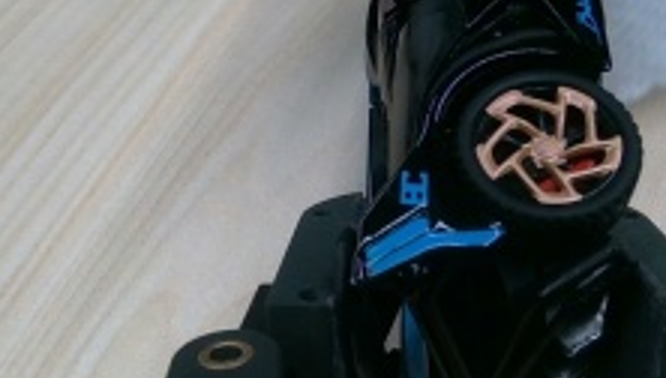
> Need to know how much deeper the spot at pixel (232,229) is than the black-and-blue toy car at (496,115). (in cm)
~7.9 cm.
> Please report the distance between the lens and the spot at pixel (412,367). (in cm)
~9.1 cm.
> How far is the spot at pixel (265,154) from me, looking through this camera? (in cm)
~16.3 cm.
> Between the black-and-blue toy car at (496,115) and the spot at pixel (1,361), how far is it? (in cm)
~12.4 cm.
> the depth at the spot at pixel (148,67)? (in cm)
~18.7 cm.
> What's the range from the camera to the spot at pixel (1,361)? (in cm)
~14.7 cm.
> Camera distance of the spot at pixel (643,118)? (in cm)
~14.8 cm.
